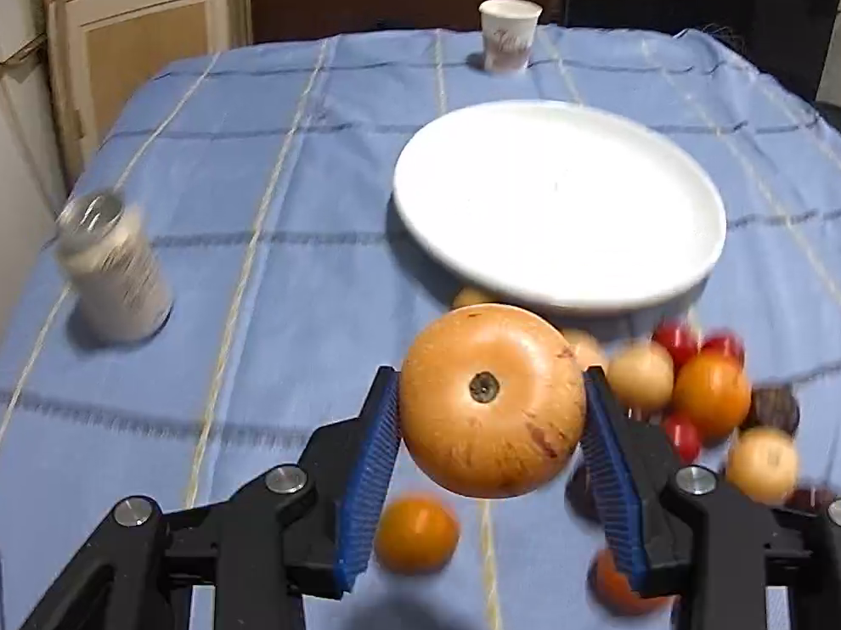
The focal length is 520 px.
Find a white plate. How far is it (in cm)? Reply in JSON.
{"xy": [545, 201], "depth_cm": 41.8}
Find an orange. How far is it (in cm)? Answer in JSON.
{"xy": [418, 531], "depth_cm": 20.0}
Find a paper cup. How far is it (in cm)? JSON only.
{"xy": [507, 20], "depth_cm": 55.8}
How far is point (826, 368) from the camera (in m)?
0.311
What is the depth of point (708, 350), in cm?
29.4
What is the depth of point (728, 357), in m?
0.289
